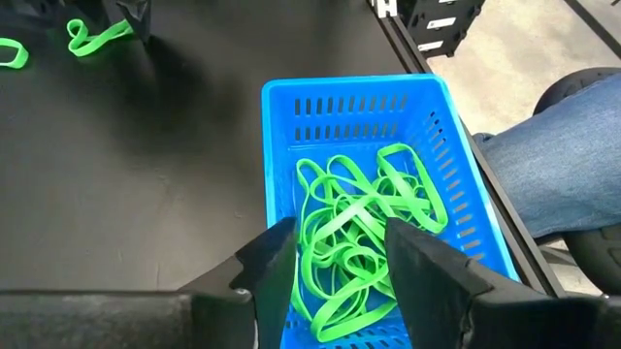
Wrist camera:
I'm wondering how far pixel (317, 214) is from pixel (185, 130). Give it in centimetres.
~12.2 cm
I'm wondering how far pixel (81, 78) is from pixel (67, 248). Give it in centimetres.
~13.9 cm
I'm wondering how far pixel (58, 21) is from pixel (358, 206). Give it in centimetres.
~30.5 cm
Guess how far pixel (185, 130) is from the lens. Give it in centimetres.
Looks like 23.4 cm.
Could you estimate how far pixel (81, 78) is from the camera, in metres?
Depth: 0.248 m.
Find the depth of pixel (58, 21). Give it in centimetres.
The camera is 27.2 cm from pixel (58, 21).
